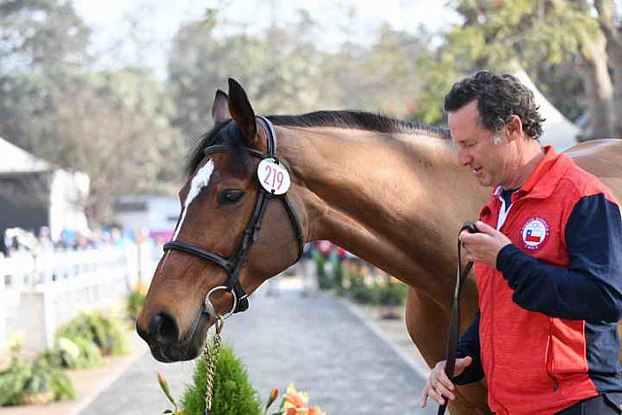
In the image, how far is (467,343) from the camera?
2.50 metres

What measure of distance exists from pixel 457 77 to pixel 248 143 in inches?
428

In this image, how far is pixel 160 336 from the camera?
261cm

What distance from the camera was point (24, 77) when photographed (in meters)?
49.5

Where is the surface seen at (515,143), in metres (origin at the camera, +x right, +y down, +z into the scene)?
(0.55, -0.17, 2.27)

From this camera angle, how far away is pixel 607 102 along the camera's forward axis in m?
11.5

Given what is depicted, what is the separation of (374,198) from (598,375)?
117 centimetres

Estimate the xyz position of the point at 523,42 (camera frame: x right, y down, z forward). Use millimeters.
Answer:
(3275, -2548, 12883)

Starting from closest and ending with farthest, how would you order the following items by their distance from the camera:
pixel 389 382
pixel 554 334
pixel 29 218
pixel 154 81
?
pixel 554 334 → pixel 389 382 → pixel 29 218 → pixel 154 81

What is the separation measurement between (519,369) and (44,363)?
7.59 meters

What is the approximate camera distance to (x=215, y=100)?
328 centimetres

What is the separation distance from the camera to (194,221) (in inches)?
108

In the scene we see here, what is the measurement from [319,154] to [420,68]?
1130cm

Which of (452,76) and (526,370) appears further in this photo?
(452,76)

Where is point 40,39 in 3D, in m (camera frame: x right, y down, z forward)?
(-17.88, -11.11, 55.19)

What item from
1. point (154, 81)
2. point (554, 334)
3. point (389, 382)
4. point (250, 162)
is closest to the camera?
point (554, 334)

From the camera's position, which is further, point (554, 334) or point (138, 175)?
point (138, 175)

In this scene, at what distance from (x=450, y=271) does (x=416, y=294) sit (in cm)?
38

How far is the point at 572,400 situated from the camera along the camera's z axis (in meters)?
2.12

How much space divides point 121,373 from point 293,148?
7778mm

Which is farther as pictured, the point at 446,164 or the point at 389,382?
the point at 389,382

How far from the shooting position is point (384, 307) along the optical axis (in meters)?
16.0

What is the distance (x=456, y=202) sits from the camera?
3.22 m
